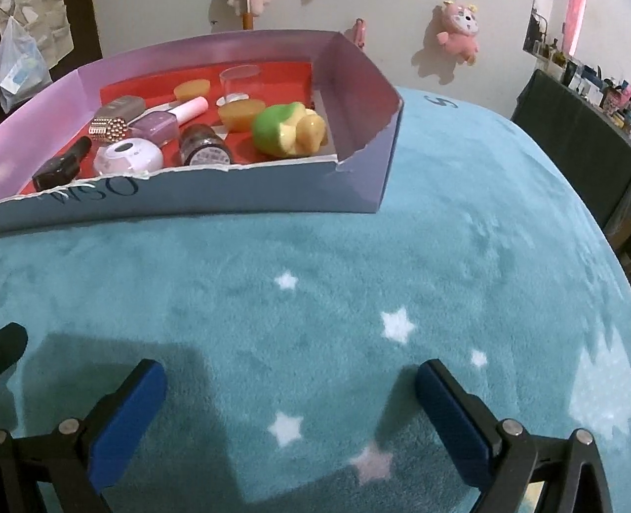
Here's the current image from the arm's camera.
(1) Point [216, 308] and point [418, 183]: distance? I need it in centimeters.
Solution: 15.1 centimeters
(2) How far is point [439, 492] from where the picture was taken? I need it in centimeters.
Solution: 7.9 centimeters
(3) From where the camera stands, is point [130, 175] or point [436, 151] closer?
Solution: point [130, 175]
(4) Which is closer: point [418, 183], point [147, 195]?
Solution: point [147, 195]
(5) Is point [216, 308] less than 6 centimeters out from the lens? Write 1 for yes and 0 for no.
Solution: 0
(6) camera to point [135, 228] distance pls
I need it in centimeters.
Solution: 15.1 centimeters
